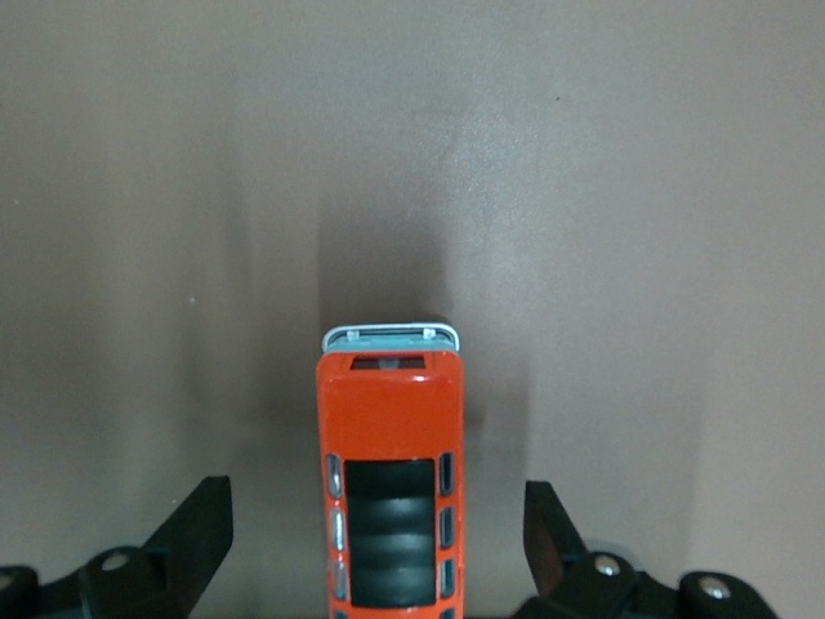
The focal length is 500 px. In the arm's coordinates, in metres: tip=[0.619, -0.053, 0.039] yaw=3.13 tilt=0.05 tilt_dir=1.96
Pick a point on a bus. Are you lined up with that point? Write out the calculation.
Bus: at (391, 490)
Spot straight below the gripper: (382, 493)
Gap right in the image ≈ 0.003 m
Gap up in the image ≈ 0.006 m
Image right, in the arm's axes = (cos(yaw), sin(yaw)) = (cos(3.13), sin(3.13)) = (-1.000, 0.012)
Image up, in the arm's axes = (-sin(yaw), cos(yaw)) = (-0.012, -1.000)
Move = gap right * image right + gap up * image up = 0.003 * (-1.000, 0.012) + 0.006 * (-0.012, -1.000) = (-0.003, -0.006) m
Target = tip + move = (0.619, -0.053) + (-0.003, -0.006) = (0.616, -0.059) m
Distance to move = sqrt((-0.003)^2 + (-0.006)^2) = 0.007 m
Lined up (within 0.02 m)? 0.007 < 0.02, so yes
